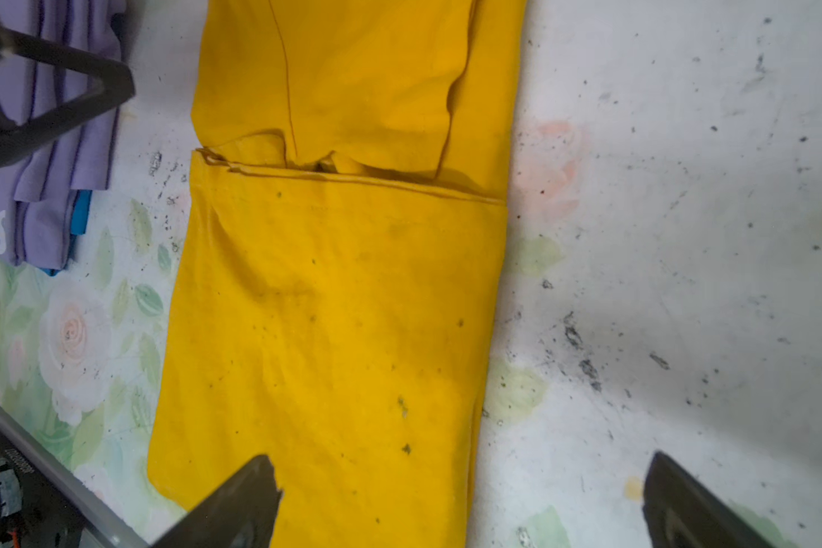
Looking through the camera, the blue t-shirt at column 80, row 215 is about 0.31 meters away.
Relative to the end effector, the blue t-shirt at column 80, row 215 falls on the left.
